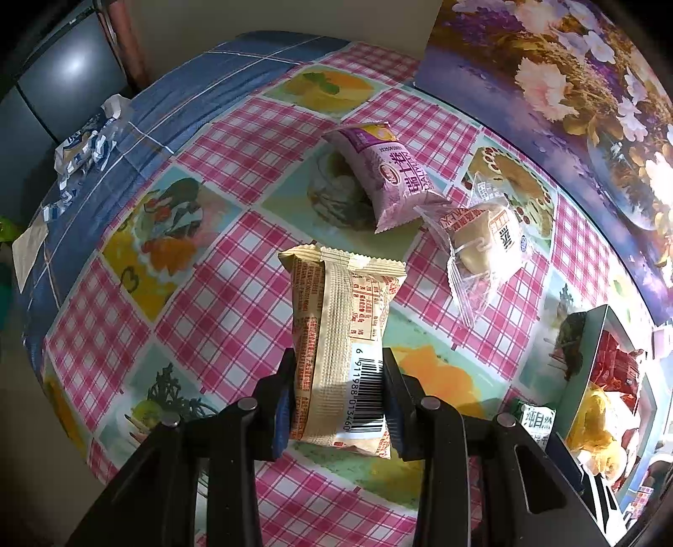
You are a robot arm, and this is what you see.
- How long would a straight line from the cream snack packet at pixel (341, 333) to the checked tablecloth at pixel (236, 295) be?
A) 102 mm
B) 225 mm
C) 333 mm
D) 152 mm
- A
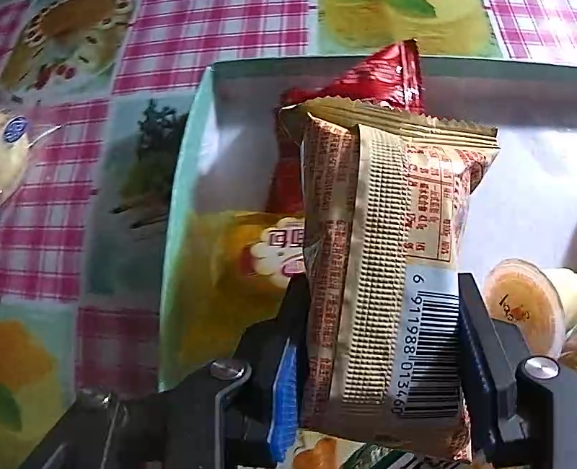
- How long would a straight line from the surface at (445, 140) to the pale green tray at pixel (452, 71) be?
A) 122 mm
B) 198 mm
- A
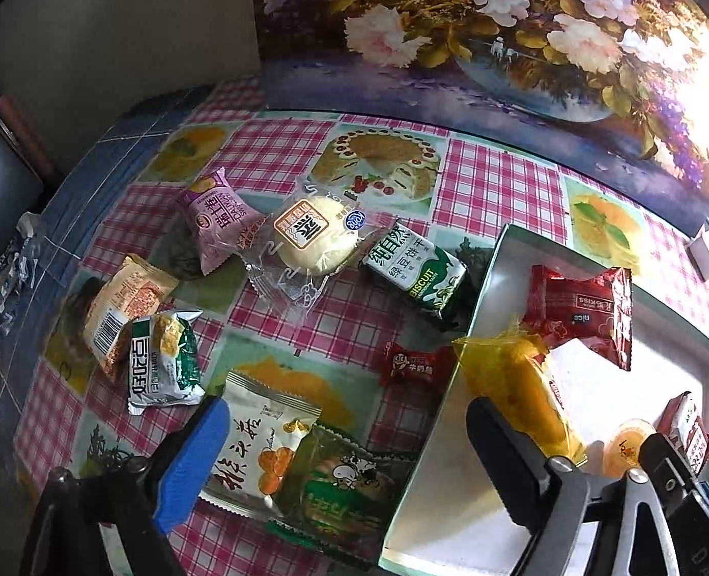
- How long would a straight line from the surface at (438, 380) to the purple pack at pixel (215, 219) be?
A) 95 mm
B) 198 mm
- B
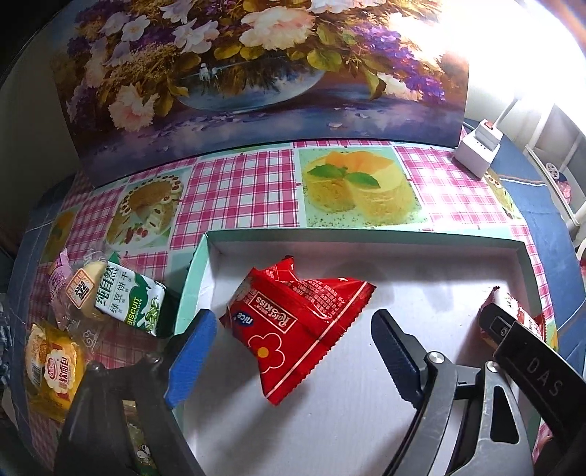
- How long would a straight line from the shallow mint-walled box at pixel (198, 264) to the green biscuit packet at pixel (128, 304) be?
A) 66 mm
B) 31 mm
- A
